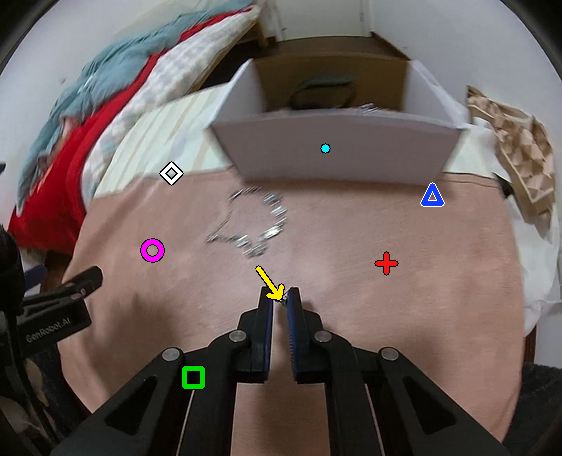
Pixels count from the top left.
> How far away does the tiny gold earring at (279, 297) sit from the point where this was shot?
The camera is separated from the tiny gold earring at (279, 297) by 13.9 centimeters.
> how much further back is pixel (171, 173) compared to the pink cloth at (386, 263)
Along the viewing axis, pixel (171, 173) lies beyond the pink cloth at (386, 263) by 8.2 centimeters.
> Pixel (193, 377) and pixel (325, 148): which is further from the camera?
When pixel (193, 377) and pixel (325, 148) are compared by camera distance, the farther is pixel (325, 148).
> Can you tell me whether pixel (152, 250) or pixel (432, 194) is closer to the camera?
Looking at pixel (152, 250) and pixel (432, 194), what sits nearer the lens is pixel (432, 194).
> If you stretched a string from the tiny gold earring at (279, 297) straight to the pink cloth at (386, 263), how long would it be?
The actual distance between the tiny gold earring at (279, 297) and the pink cloth at (386, 263) is close to 7.8 centimeters.
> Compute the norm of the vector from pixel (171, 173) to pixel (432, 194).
The 3D distance between pixel (171, 173) and pixel (432, 194) comes to 26.8 centimeters.
